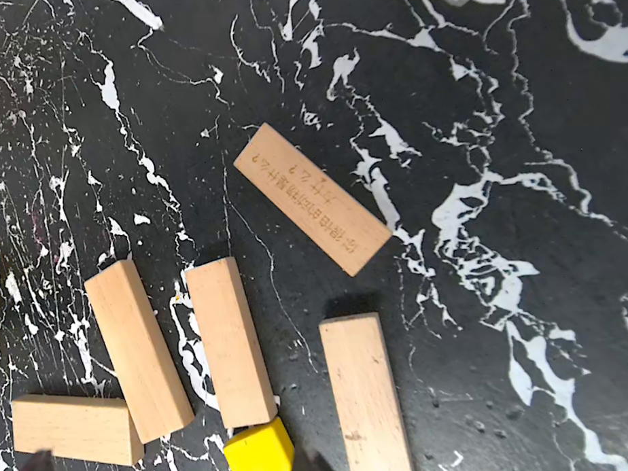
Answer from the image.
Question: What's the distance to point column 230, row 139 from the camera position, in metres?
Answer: 0.241 m.

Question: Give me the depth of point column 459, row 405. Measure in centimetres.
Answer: 22.2 cm.

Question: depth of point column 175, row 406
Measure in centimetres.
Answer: 23.2 cm.

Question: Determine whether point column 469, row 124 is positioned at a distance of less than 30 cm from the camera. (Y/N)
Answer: Y.

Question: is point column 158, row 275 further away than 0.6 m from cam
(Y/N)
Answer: N.

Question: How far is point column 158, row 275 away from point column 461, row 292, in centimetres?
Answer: 14.9 cm.

